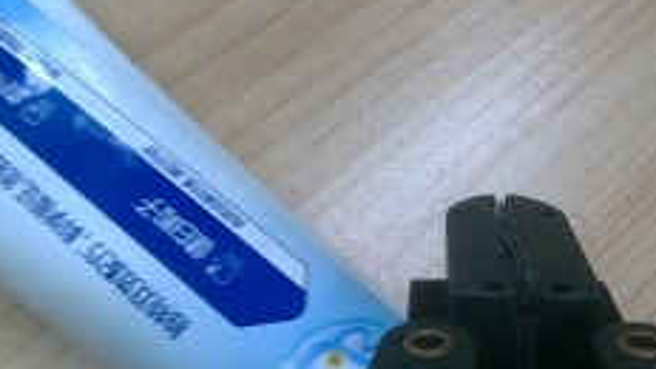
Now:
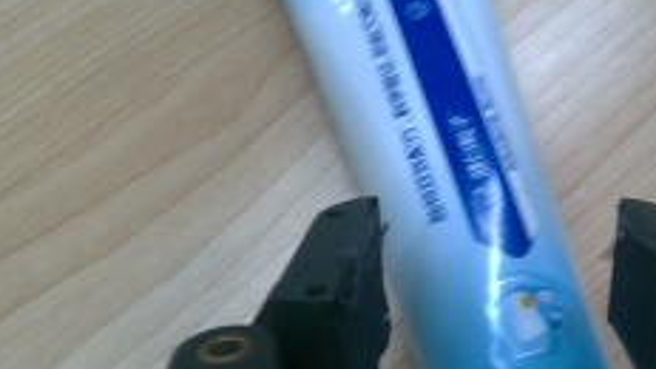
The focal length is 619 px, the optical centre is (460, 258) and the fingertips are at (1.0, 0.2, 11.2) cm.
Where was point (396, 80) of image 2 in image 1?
[48, 202]
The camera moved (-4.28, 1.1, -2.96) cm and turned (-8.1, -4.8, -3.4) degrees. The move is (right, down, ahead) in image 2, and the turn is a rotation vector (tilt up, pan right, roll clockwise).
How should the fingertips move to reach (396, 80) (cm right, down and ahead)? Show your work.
Same point in image 1: (48, 202)
Lens distortion: small
With the camera's turn undone = (48, 202) rotated by (8.1, 4.8, 3.4) degrees = (116, 95)
Parallax in x = 116 − 396 = -280 px
Pixels from centre = 116 − 460 = -344 px
Depth = (focal length × move right − pixels from centre × move ahead) ÷ parallax = (619 × (-4.28) − (-344) × (-2.96)) ÷ (-280) = (-2649.32 − 1018.24) ÷ (-280) = -3667.56 ÷ (-280) = 13.1 cm
Right of the camera = (x − centre x) × depth ÷ focal length = (396 − 460) × 13.1 ÷ 619 = -1.4 cm
Down from the camera = (y − centre y) × depth ÷ focal length = (80 − 258) × 13.1 ÷ 619 = -3.8 cm
From the fingertips = (right, down, depth) − fingertips = (-1.4, -3.8, 13.1) − (1.0, 0.2, 11.2) = (-2.4, -4.0, 1.9) cm
Between the fingers? no
